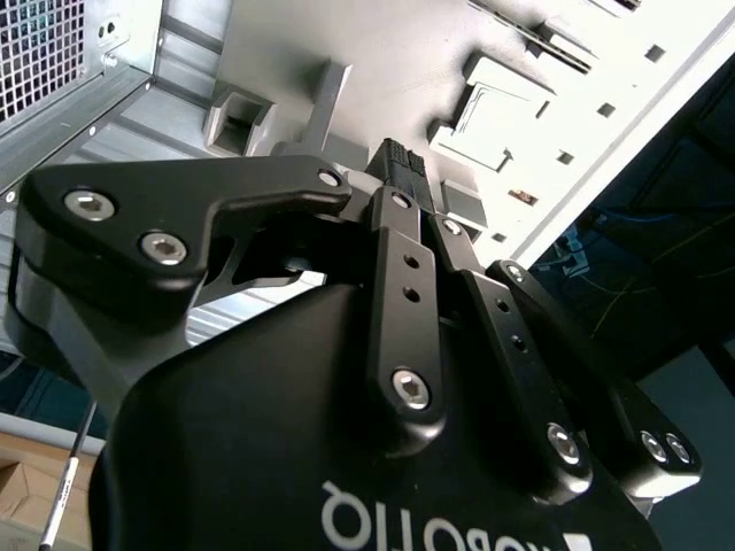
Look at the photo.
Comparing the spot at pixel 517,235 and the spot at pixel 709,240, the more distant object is the spot at pixel 709,240.
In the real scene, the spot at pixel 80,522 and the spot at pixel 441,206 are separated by 1049mm, point to point.
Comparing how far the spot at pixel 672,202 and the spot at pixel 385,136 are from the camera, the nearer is the spot at pixel 385,136.
